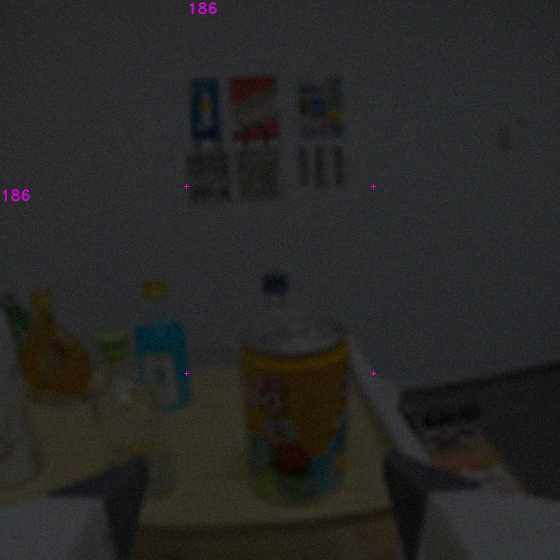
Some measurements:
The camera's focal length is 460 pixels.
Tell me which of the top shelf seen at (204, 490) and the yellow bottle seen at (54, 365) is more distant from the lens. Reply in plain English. Given the top shelf seen at (204, 490) and the yellow bottle seen at (54, 365), the farther one from the lens is the yellow bottle.
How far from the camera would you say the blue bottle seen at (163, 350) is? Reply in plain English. Measured from the camera, the blue bottle seen at (163, 350) is 0.31 m away.
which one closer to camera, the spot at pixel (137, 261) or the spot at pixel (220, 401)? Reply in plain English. Measured from the camera, the closer of the spot at pixel (137, 261) and the spot at pixel (220, 401) is the spot at pixel (220, 401).
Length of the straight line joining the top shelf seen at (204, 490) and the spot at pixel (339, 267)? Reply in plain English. Taking depth into account, the top shelf seen at (204, 490) and the spot at pixel (339, 267) are 1.90 m apart.
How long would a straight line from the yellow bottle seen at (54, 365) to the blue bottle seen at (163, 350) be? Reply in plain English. Going straight from the yellow bottle seen at (54, 365) to the blue bottle seen at (163, 350) covers 0.09 m.
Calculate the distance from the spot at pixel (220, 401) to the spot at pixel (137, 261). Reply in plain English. As the crow flies, the spot at pixel (220, 401) to the spot at pixel (137, 261) is 1.77 m.
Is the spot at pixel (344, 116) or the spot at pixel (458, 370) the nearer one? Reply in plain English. Of the spot at pixel (344, 116) and the spot at pixel (458, 370), the lower depth value goes to the spot at pixel (344, 116).
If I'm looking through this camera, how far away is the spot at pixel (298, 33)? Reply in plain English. The camera is separated from the spot at pixel (298, 33) by 1.83 m.
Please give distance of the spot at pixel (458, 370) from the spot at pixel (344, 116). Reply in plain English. Measured point to point, the spot at pixel (458, 370) and the spot at pixel (344, 116) are 1.46 m apart.
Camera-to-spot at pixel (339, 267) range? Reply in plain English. The distance between the camera and the spot at pixel (339, 267) comes out to 2.10 m.
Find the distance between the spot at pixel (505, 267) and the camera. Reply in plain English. The spot at pixel (505, 267) appears at a camera distance of 2.19 m.
